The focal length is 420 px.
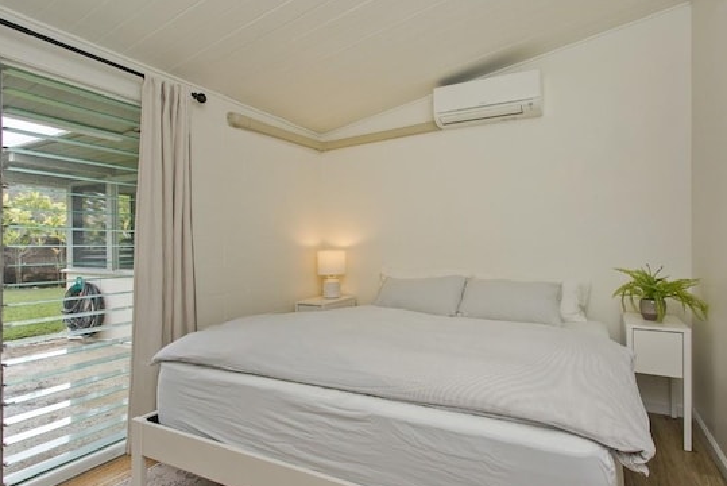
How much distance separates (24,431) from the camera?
6.83 feet

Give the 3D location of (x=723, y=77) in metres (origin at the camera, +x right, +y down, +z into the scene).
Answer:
(1.77, -0.81, 1.96)

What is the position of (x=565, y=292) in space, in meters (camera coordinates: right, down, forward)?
(1.40, 0.34, 2.80)

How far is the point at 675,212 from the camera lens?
2582 millimetres

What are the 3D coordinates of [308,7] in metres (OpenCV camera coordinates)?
(-0.28, -1.22, 2.17)

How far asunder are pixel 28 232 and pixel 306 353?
57.6 inches

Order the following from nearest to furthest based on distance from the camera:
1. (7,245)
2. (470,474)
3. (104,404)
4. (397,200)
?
(470,474)
(7,245)
(104,404)
(397,200)

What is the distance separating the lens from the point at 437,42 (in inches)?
105

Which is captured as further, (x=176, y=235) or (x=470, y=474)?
(x=176, y=235)

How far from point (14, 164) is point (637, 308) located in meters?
3.61

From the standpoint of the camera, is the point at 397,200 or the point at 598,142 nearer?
the point at 598,142

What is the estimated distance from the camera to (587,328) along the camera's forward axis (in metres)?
2.39

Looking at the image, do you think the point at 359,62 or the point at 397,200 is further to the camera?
the point at 397,200

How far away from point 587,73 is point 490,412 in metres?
2.62

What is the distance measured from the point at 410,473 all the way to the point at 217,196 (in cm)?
228

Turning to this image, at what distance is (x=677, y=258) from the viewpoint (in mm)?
2584

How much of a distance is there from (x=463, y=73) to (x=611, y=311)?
2017 mm

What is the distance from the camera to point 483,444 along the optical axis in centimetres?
122

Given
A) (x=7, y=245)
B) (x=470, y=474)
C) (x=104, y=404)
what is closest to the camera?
(x=470, y=474)

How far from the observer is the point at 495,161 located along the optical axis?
3168 mm

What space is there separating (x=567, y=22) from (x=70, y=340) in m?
3.43

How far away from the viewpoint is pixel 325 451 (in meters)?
1.48

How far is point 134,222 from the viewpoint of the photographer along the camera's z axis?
243 cm
